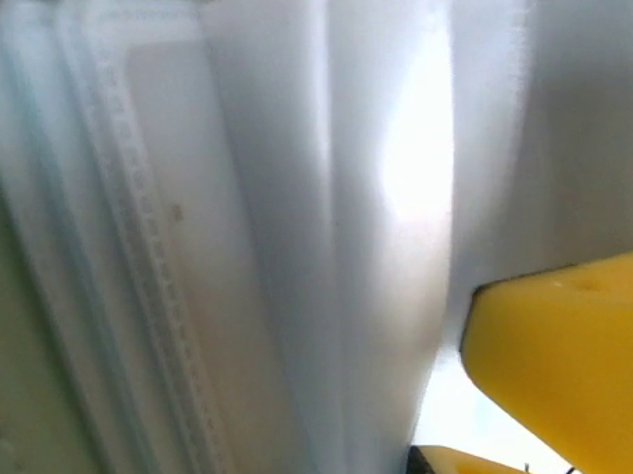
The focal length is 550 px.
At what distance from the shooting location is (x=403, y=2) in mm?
74

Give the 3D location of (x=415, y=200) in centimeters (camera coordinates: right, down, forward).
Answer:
(1.5, -0.5, 8.3)

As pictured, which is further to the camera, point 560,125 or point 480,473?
point 560,125

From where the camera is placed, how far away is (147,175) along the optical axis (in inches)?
2.41

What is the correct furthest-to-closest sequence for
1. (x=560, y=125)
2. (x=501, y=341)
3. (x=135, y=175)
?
(x=560, y=125)
(x=501, y=341)
(x=135, y=175)

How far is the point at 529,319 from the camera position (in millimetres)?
76

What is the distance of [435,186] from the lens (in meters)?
0.09

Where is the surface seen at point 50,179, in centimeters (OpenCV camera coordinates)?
(-2.6, -0.6, 5.3)

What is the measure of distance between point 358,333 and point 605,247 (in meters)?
0.06

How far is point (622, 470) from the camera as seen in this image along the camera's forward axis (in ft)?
0.23

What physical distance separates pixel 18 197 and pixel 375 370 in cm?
5.7

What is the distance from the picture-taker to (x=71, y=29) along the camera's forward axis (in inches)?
2.13

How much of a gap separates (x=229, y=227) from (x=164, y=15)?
27 millimetres

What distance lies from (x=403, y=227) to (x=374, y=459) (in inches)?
1.55

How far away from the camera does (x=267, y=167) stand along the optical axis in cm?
7.6

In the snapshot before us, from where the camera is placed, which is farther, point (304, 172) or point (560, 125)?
point (560, 125)

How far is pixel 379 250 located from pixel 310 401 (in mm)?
27

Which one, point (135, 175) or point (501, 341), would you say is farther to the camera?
point (501, 341)

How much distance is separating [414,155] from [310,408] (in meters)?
0.04

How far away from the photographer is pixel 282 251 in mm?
80

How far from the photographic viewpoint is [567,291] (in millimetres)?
74

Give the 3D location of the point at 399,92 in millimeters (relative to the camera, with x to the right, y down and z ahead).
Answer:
(11, -20, 77)

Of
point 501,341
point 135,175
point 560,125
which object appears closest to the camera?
point 135,175
